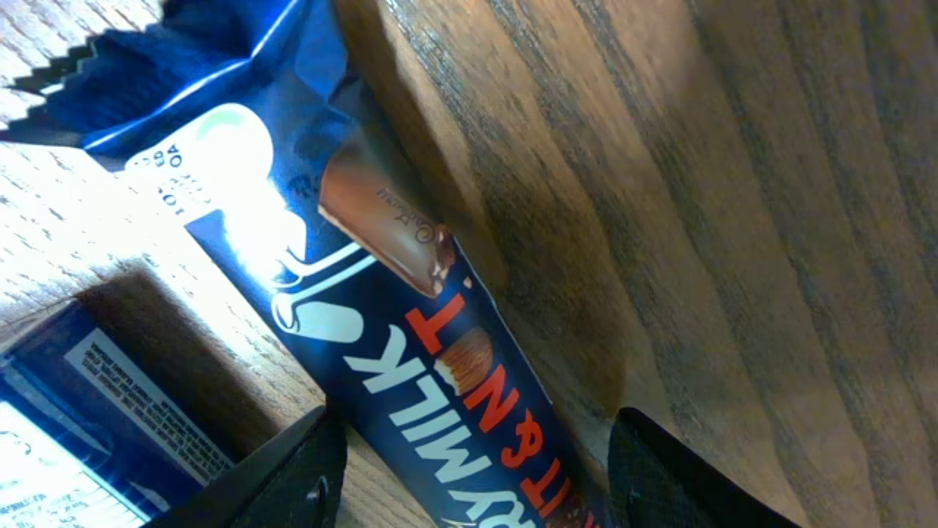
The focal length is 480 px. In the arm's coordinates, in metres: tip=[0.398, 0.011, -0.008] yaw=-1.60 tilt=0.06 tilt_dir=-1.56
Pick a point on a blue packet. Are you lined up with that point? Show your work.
Blue packet: at (216, 103)
Going straight down, the gripper lands at: (467, 433)
Error right in the image ≈ -0.029 m
Error up in the image ≈ 0.064 m
Image right, in the arm's axes = (cos(yaw), sin(yaw)) = (cos(-1.60), sin(-1.60)) = (-0.029, -1.000)
Image up, in the arm's axes = (-sin(yaw), cos(yaw)) = (1.000, -0.029)
Move = error right · image right + error up · image up = -0.029 · (-0.029, -1.000) + 0.064 · (1.000, -0.029) = (0.065, 0.027) m
Goal = tip + move = (0.398, 0.011) + (0.065, 0.027) = (0.463, 0.038) m
Distance to move = √(0.065² + 0.027²) = 0.070 m
Lined up (within 0.02 m)? 0.070 ≥ 0.02, so no
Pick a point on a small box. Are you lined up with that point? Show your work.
Small box: at (109, 456)
Going straight down, the gripper lands at: (467, 433)
Error right in the image ≈ -0.055 m
Error up in the image ≈ 0.013 m (measured in the arm's xy plane; from this camera angle, the point appears below the landing spot)
Image right, in the arm's axes = (cos(yaw), sin(yaw)) = (cos(-1.60), sin(-1.60)) = (-0.029, -1.000)
Image up, in the arm's axes = (-sin(yaw), cos(yaw)) = (1.000, -0.029)
Move = error right · image right + error up · image up = -0.055 · (-0.029, -1.000) + 0.013 · (1.000, -0.029) = (0.015, 0.055) m
Goal = tip + move = (0.398, 0.011) + (0.015, 0.055) = (0.413, 0.066) m
Distance to move = √(0.015² + 0.055²) = 0.057 m
Lined up (within 0.02 m)? 0.057 ≥ 0.02, so no
